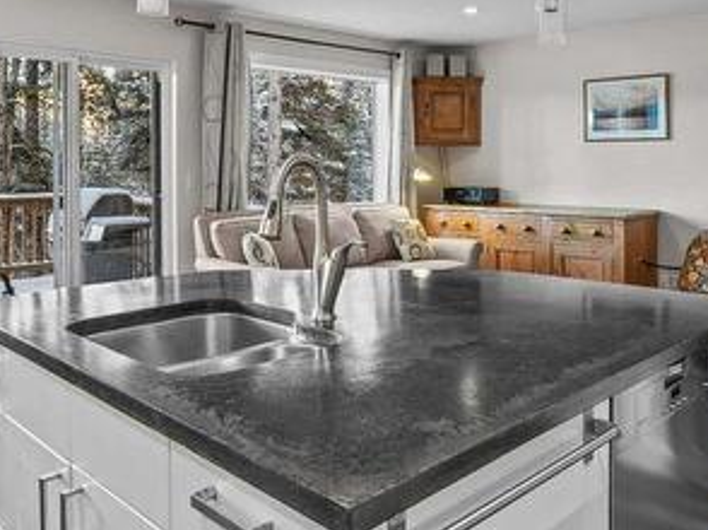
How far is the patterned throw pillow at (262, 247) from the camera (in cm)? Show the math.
Edge pixels: (242, 250), (275, 250)
True size ≈ 20.0 cm
Size in the image = 275 - 242 = 33 px
Focal length ≈ 720 px
Distance from the camera = focal length · true size / size in the image = 720 · 20.0 / 33 = 436.4 cm
